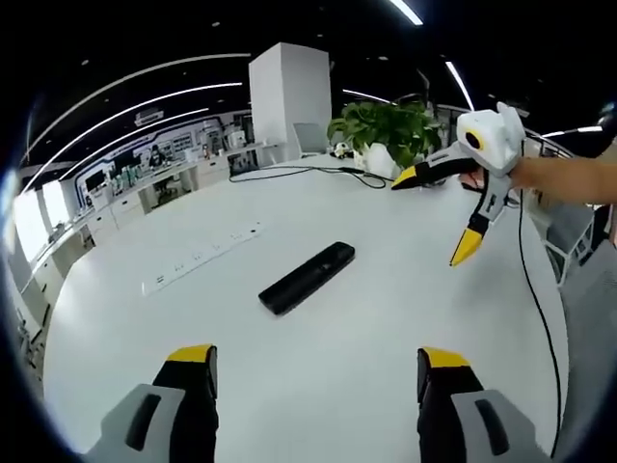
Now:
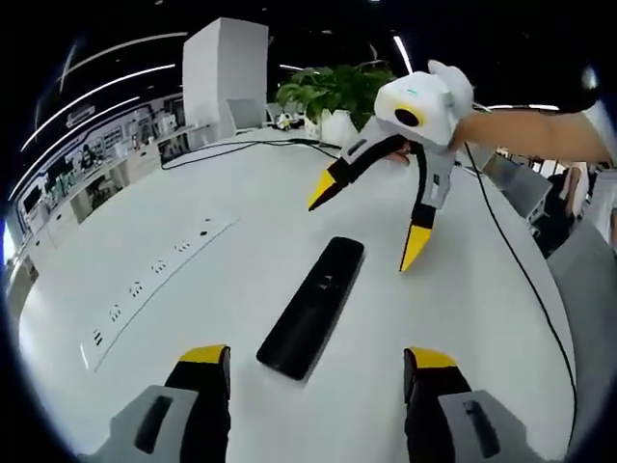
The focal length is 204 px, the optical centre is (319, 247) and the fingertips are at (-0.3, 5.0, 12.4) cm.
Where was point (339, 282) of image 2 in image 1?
[329, 267]
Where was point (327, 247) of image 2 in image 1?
[327, 248]
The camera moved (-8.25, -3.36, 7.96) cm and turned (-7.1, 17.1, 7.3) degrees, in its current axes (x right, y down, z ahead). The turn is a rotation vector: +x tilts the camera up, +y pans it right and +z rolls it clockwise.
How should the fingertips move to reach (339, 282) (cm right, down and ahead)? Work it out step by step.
Match in image 1: (329, 267)
Lens distortion: small
Corrected for the turn = (329, 267) rotated by (7.1, -17.1, -7.3) degrees = (268, 244)
Parallax in x = 268 − 339 = -71 px
Pixels from centre = 268 − 319 = -51 px
Depth = (focal length × move right − pixels from centre × move ahead) ÷ parallax = (204 × (-8.25) − (-51) × 7.96) ÷ (-71) = (-1683 − (-405.96)) ÷ (-71) = -1277.04 ÷ (-71) = 18.0 cm
Right of the camera = (x − centre x) × depth ÷ focal length = (339 − 319) × 18.0 ÷ 204 = 1.8 cm
Down from the camera = (y − centre y) × depth ÷ focal length = (282 − 247) × 18.0 ÷ 204 = 3.1 cm
Offset = (right, down, depth) − fingertips = (1.8, 3.1, 18.0) − (-0.3, 5.0, 12.4) = (2.1, -1.9, 5.6) cm
If I closed now, would that point be between the fingertips? no
